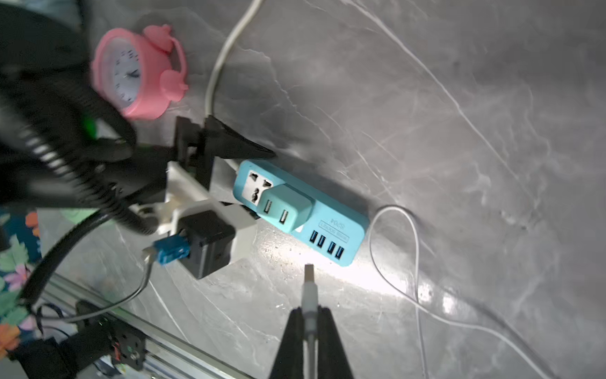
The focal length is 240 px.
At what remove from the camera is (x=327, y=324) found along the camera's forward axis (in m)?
0.083

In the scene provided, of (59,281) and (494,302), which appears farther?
(59,281)

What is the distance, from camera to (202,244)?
0.532ft

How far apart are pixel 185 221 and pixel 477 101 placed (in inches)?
10.48

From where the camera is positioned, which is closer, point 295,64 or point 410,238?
point 410,238

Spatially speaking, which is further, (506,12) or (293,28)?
(293,28)

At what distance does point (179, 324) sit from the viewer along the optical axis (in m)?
0.399

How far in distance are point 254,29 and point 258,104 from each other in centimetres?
8.2

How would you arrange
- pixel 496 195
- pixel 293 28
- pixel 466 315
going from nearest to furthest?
pixel 496 195, pixel 466 315, pixel 293 28

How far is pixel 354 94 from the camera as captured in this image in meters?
0.251

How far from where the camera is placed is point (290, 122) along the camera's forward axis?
0.282m

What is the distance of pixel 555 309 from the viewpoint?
20.8cm

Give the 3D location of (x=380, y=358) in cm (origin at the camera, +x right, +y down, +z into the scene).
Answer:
(9.0, 18.3, 27.4)

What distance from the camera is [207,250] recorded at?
0.164m

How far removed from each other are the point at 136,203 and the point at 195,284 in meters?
0.227

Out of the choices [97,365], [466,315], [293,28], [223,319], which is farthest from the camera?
[97,365]

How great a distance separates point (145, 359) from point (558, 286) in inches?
23.96

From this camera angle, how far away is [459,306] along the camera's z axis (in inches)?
9.33

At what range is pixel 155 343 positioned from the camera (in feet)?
1.400

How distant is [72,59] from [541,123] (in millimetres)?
344

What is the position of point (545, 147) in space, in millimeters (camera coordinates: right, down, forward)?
(206, -33, 198)

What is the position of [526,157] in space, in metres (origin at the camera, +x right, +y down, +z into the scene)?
(0.195, -0.026, 0.204)

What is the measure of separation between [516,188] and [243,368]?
404 mm
